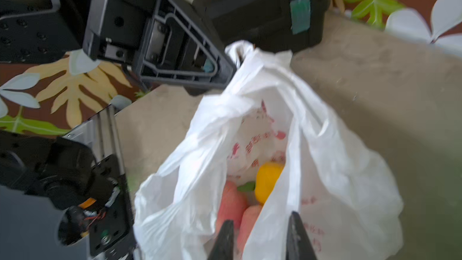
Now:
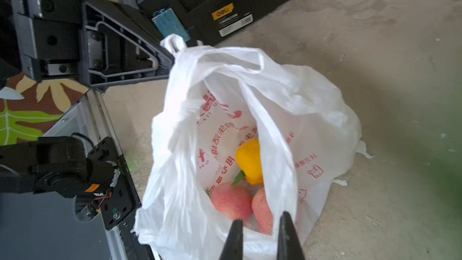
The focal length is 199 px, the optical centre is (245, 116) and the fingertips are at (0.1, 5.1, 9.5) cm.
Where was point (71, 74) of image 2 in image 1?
[124, 62]
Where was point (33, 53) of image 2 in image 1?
[97, 29]
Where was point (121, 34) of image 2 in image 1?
[187, 32]
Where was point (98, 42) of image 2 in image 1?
[162, 35]
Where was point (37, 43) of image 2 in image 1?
[104, 20]
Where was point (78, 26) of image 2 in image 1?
[148, 15]
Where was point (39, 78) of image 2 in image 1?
[95, 57]
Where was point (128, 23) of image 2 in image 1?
[197, 21]
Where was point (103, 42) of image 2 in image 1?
[166, 36]
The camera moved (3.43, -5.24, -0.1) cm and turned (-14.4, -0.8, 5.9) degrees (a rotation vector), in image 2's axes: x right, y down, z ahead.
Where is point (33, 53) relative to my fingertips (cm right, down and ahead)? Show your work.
In image 1: (97, 29)
Lens distortion: small
With the camera's turn undone = (97, 29) rotated by (14.4, 0.8, -5.9) degrees = (68, -19)
Disparity in y = -19 - 53 = -72 px
Pixels from centre = -19 - 116 = -135 px
Depth = (focal length * move down - pixels from centre * move ahead) / disparity = (199 * (-5.24) - (-135) * (-0.1)) / (-72) = (-1042.76 - 13.5) / (-72) = -1056.26 / (-72) = 14.7 cm
Right of the camera: about -15.7 cm
Down from the camera: about -4.4 cm
From the fingertips = (right, down, depth) - fingertips = (-15.7, -4.4, 14.7) - (0.1, 5.1, 9.5) = (-15.8, -9.5, 5.2) cm
Would closing now pinch that exact spot? no
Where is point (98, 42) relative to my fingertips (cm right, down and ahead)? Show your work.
In image 1: (162, 35)
Lens distortion: small
With the camera's turn undone = (162, 35) rotated by (14.4, 0.8, -5.9) degrees = (142, -20)
Disparity in y = -20 - 42 = -62 px
Pixels from centre = -20 - 116 = -136 px
Depth = (focal length * move down - pixels from centre * move ahead) / disparity = (199 * (-5.24) - (-136) * (-0.1)) / (-62) = (-1042.76 - 13.6) / (-62) = -1056.36 / (-62) = 17.0 cm
Right of the camera: about -12.6 cm
Down from the camera: about -5.9 cm
From the fingertips = (right, down, depth) - fingertips = (-12.6, -5.9, 17.0) - (0.1, 5.1, 9.5) = (-12.7, -11.0, 7.5) cm
Would closing now pinch that exact spot? no
